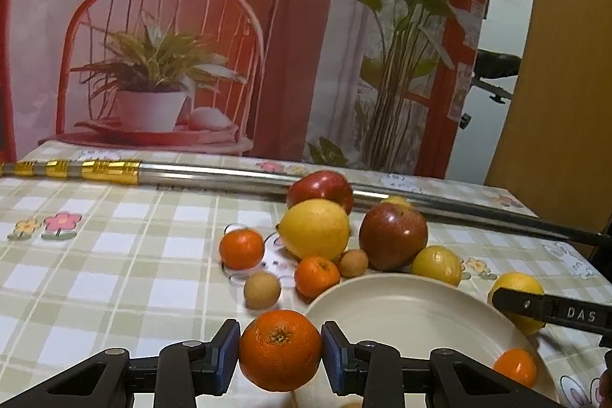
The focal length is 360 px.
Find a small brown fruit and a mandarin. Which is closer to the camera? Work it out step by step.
Small brown fruit: at (262, 288), depth ≈ 24.4 cm
Mandarin: at (281, 345), depth ≈ 12.7 cm
Comparison: 12.7 < 24.4
Closer: mandarin
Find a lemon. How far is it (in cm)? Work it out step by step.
Location: (314, 227)
Edges: (278, 226), (350, 231)
Span in pixels = √((350 − 278)² + (231 − 226)²) = 72 px
True span ≈ 6.1 cm
Depth = focal length × true span / span in pixels = 360 × 6.1 / 72 = 30.5 cm
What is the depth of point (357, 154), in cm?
75.3
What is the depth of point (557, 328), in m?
0.277
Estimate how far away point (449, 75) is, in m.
0.669
